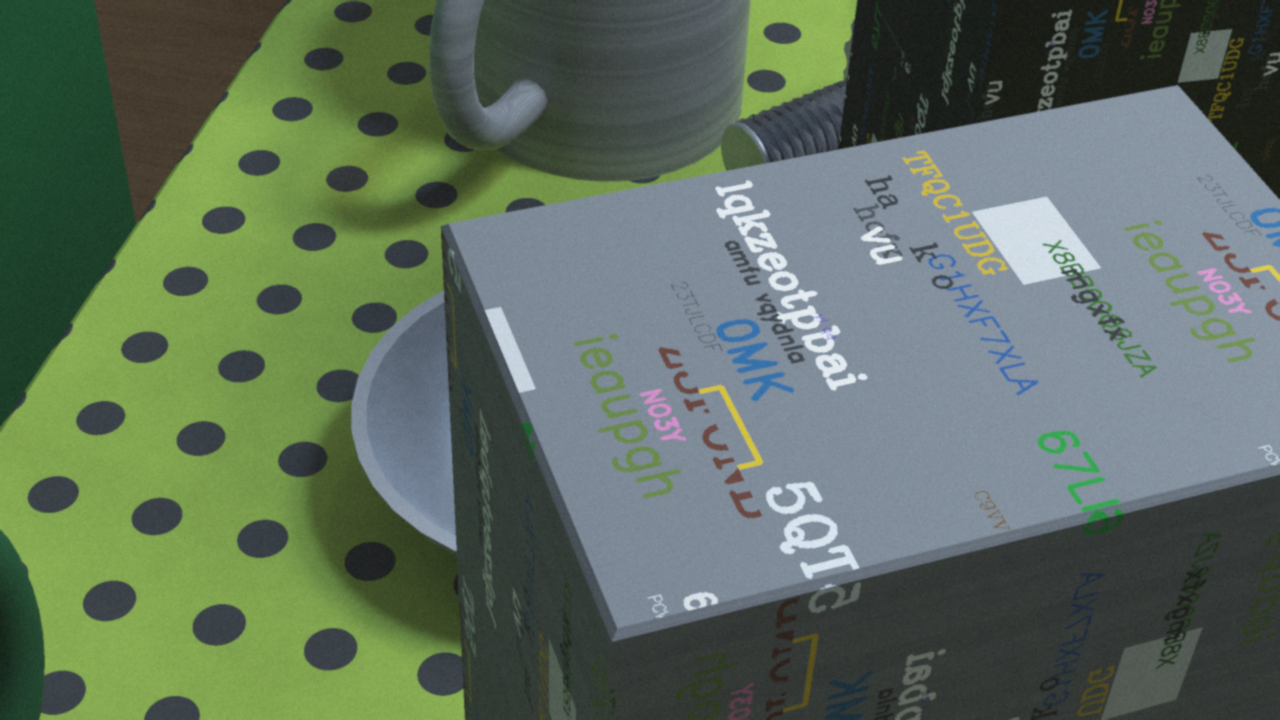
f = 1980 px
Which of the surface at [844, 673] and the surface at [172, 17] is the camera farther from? The surface at [172, 17] is further away.
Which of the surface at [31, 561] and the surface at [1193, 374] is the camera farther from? The surface at [31, 561] is further away.
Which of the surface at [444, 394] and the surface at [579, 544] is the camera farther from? The surface at [444, 394] is further away.
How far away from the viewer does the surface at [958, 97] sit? 13.3 inches from the camera.
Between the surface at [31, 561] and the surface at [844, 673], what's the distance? Close to 9.5 inches.
